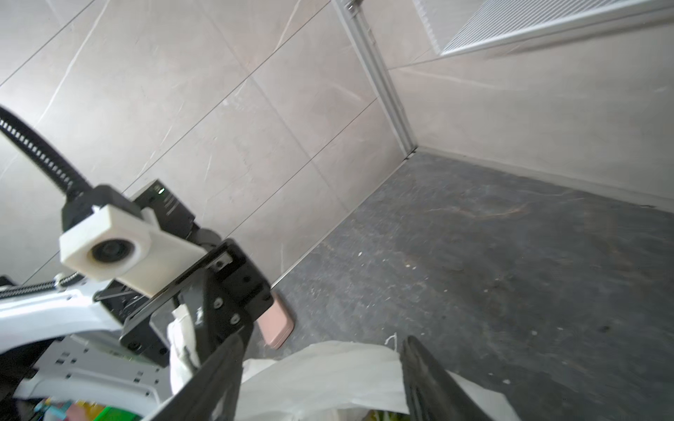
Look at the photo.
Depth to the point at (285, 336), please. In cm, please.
54.0 cm
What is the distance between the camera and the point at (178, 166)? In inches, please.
22.9 in
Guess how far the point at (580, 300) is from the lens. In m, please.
0.296 m
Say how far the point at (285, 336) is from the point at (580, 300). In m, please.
0.506 m
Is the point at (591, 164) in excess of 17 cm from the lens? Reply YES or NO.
YES
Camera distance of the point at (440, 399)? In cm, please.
6.4 cm
